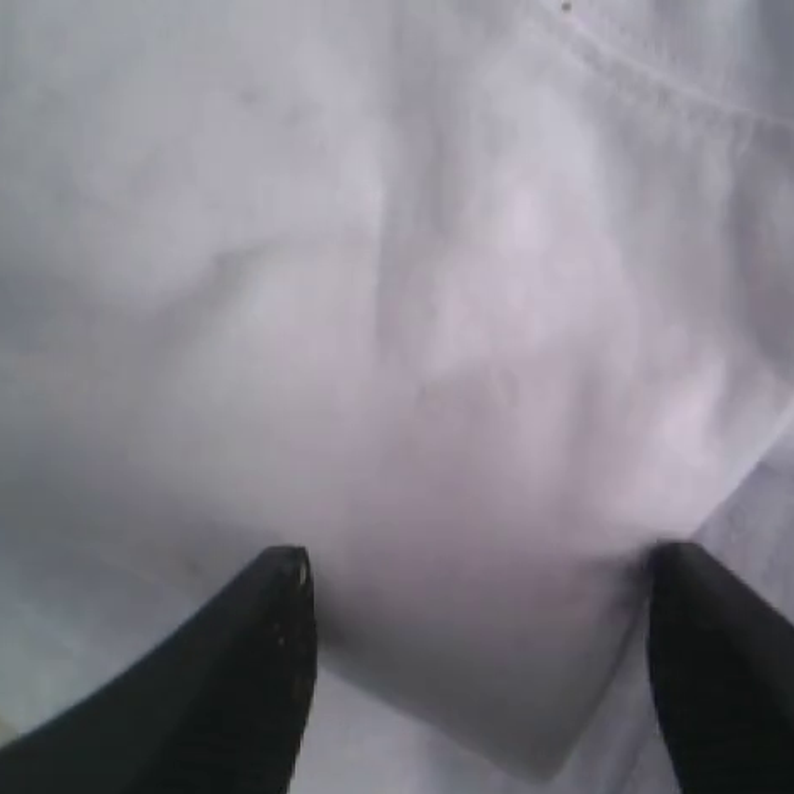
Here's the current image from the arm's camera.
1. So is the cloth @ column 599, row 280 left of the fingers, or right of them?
right
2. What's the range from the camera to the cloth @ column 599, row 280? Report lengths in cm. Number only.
11.9
